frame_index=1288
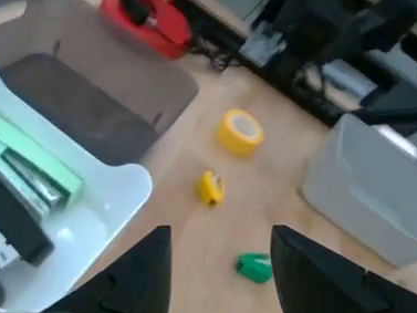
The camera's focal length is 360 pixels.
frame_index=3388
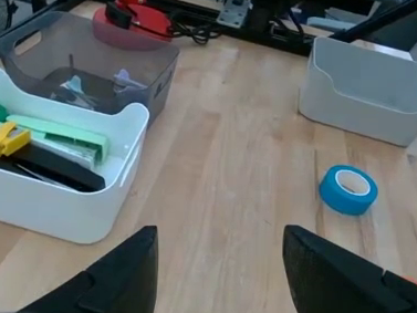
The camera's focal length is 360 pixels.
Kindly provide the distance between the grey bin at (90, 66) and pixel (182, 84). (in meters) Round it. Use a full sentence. The Euclidean distance from the grey bin at (90, 66) to pixel (182, 84) measures 0.14 meters.
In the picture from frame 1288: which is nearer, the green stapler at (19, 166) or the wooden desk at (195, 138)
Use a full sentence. Depth-wise, of the green stapler at (19, 166) and the wooden desk at (195, 138), the nearer is the green stapler.
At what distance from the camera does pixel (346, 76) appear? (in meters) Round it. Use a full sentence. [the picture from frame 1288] The picture puts pixel (346, 76) at a depth of 0.89 meters.
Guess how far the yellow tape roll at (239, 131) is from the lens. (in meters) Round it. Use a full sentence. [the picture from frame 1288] Along the camera's viewing axis, the yellow tape roll at (239, 131) is 0.47 meters out.
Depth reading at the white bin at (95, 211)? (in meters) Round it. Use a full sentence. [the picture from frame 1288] Relative to the camera, the white bin at (95, 211) sits at a depth of 0.30 meters.
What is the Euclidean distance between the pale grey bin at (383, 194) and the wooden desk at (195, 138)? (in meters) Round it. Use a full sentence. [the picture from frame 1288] A straight line from the pale grey bin at (383, 194) to the wooden desk at (195, 138) would be 0.32 meters long.
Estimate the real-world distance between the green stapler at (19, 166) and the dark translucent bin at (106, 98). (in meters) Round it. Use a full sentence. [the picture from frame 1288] The segment joining the green stapler at (19, 166) and the dark translucent bin at (106, 98) has a length of 0.17 meters.
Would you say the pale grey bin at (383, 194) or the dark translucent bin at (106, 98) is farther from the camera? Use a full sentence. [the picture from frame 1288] Looking at the pale grey bin at (383, 194) and the dark translucent bin at (106, 98), the one further back is the pale grey bin.
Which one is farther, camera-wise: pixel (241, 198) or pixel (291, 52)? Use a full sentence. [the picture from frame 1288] Comparing how far pixel (241, 198) and pixel (291, 52) are from the camera, the farther is pixel (291, 52).
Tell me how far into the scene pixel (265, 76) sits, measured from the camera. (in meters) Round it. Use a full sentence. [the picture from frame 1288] From the lens, pixel (265, 76) is about 0.65 meters away.
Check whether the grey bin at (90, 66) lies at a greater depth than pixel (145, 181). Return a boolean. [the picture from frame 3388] True
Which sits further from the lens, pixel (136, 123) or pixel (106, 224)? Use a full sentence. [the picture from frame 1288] In terms of distance to the camera, between pixel (106, 224) and pixel (136, 123) the larger belongs to pixel (136, 123).
